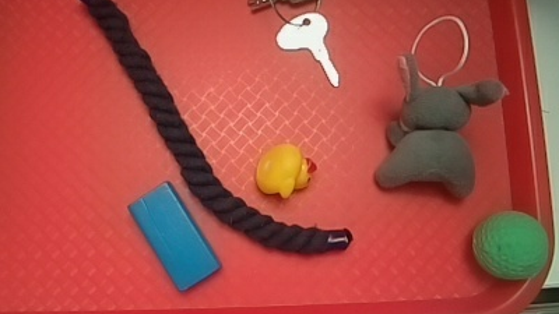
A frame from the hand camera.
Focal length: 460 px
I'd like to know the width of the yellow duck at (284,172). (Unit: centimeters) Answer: 3.2 cm
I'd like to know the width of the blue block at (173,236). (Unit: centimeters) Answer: 3.1 cm
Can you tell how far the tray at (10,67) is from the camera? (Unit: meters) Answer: 0.323 m
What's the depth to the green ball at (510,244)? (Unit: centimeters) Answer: 26.4 cm
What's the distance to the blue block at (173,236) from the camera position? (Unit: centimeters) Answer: 29.5 cm
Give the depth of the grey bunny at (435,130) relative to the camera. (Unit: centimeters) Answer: 26.7 cm
